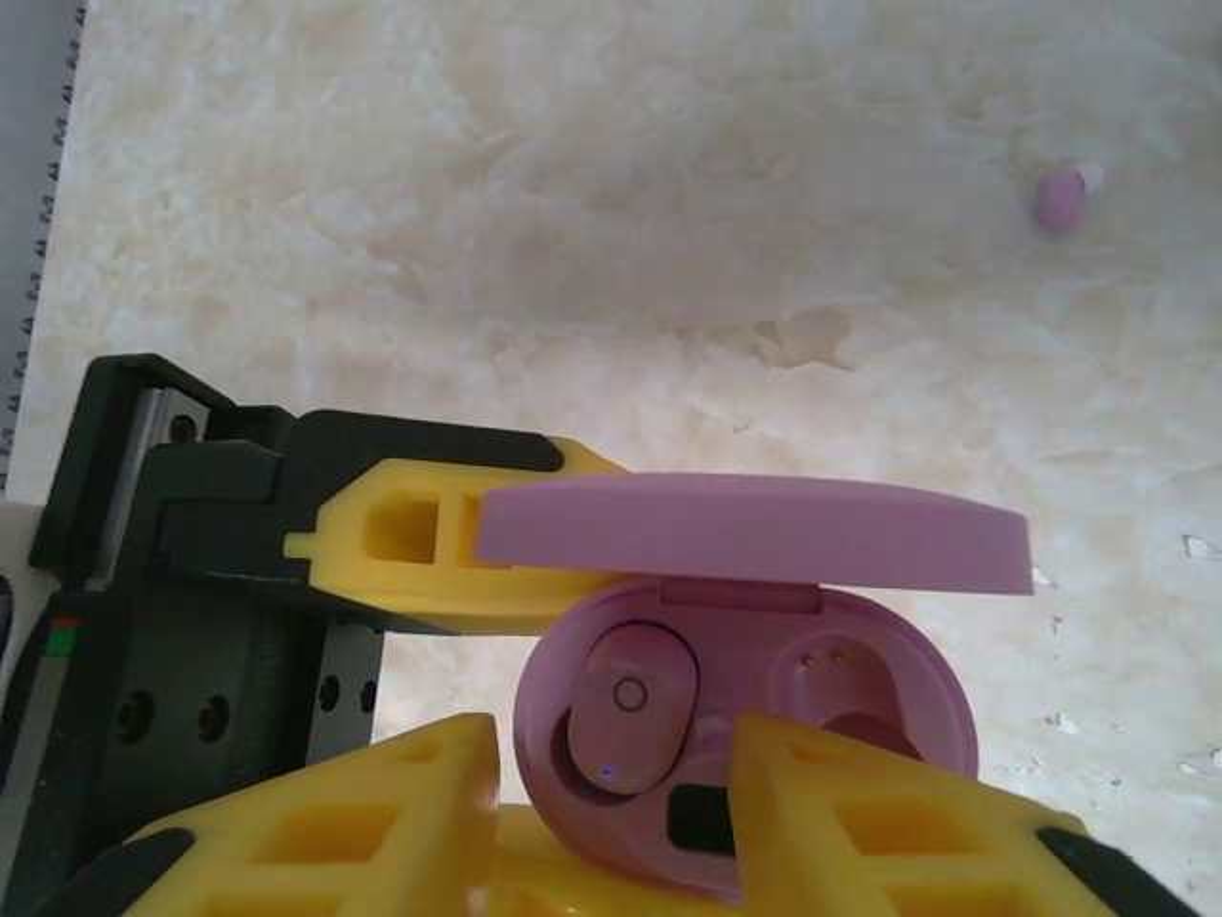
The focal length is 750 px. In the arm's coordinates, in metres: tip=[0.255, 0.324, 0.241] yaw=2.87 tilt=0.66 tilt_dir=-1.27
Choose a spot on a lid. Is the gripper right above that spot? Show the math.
Lid: at (745, 537)
Spot straight below the gripper: (626, 743)
Error right in the image ≈ 0.022 m
Error up in the image ≈ 0.027 m
Image right, in the arm's axes = (cos(yaw), sin(yaw)) = (cos(2.87), sin(2.87)) = (-0.963, 0.268)
Image up, in the arm's axes = (-sin(yaw), cos(yaw)) = (-0.268, -0.963)
Move = error right × image right + error up × image up = 0.022 × (-0.963, 0.268) + 0.027 × (-0.268, -0.963) = (-0.028, -0.020) m
Goal = tip + move = (0.255, 0.324) + (-0.028, -0.020) = (0.227, 0.304) m
Length of the move = √((-0.028)² + (-0.020)²) = 0.034 m
Lined up (within 0.02 m)? 0.034 ≥ 0.02, so no
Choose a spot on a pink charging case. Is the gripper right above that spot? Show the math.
Pink charging case: at (869, 673)
Spot straight below the gripper: (626, 743)
Error right in the image ≈ 0.030 m
Error up in the image ≈ 0.009 m
Image right, in the arm's axes = (cos(yaw), sin(yaw)) = (cos(2.87), sin(2.87)) = (-0.963, 0.268)
Image up, in the arm's axes = (-sin(yaw), cos(yaw)) = (-0.268, -0.963)
Move = error right × image right + error up × image up = 0.030 × (-0.963, 0.268) + 0.009 × (-0.268, -0.963) = (-0.031, -0.001) m
Goal = tip + move = (0.255, 0.324) + (-0.031, -0.001) = (0.224, 0.323) m
Length of the move = √((-0.031)² + (-0.001)²) = 0.031 m
Lined up (within 0.02 m)? 0.031 ≥ 0.02, so no
